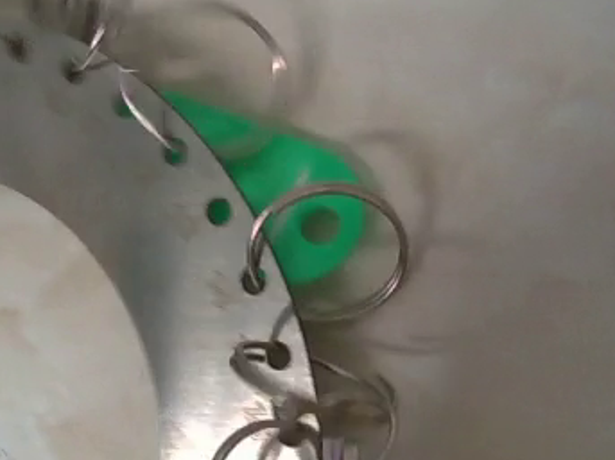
From the camera, how far is the point at (129, 306)?
Answer:
11.5 centimetres.
camera to the point at (415, 108) distance pls
Answer:
10.4 centimetres.
Range to the point at (476, 179)?
Answer:
10.0 centimetres.
